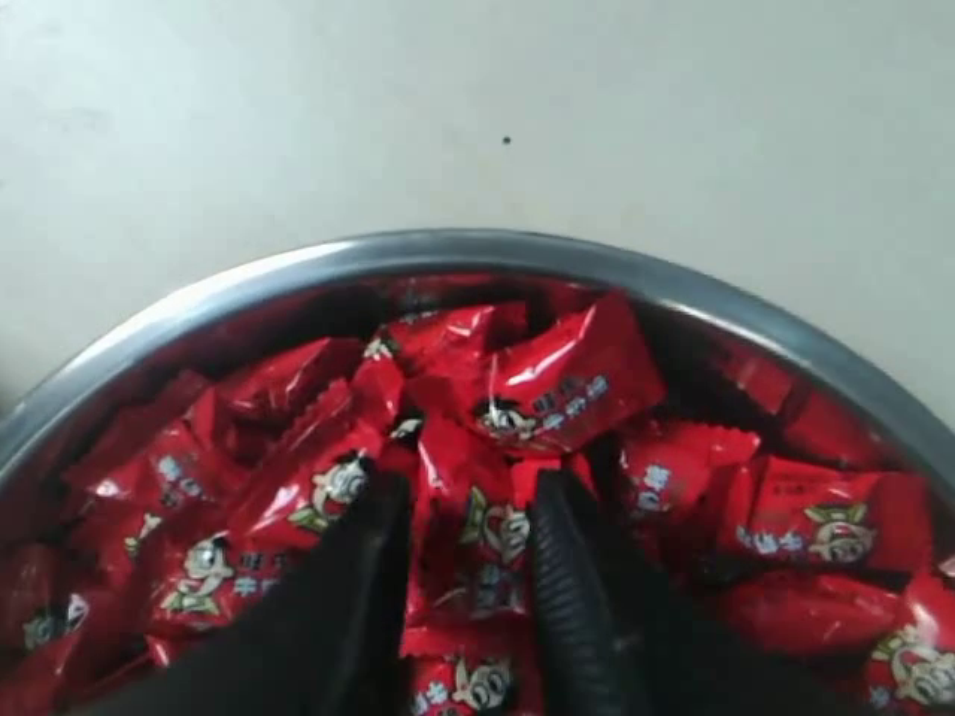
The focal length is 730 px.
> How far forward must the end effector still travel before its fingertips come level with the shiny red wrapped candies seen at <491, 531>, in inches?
0.4
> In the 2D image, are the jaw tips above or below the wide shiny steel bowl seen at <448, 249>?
Below
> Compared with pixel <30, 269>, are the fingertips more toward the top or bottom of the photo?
Bottom
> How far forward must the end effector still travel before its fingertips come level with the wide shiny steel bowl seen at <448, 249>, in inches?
1.2
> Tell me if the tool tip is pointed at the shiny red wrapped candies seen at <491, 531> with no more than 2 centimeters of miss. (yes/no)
Yes
